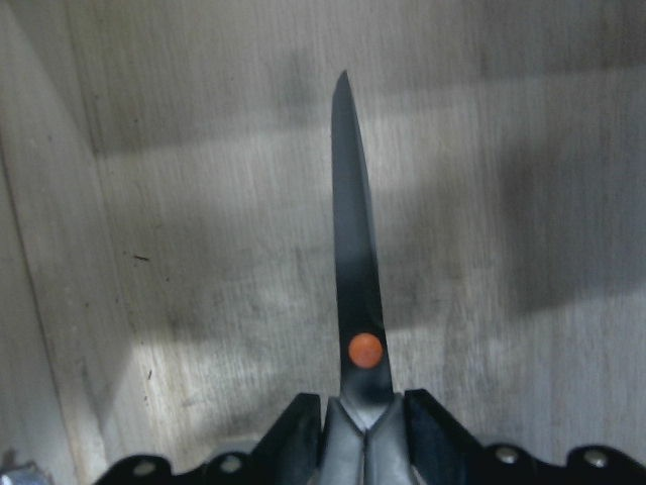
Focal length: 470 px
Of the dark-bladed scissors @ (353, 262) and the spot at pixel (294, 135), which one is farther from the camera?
spot at pixel (294, 135)
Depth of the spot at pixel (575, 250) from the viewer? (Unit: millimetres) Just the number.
177
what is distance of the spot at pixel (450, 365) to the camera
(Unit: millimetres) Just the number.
181
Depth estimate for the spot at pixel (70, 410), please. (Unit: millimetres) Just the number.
137
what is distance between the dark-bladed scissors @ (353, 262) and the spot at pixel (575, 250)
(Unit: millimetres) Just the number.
96
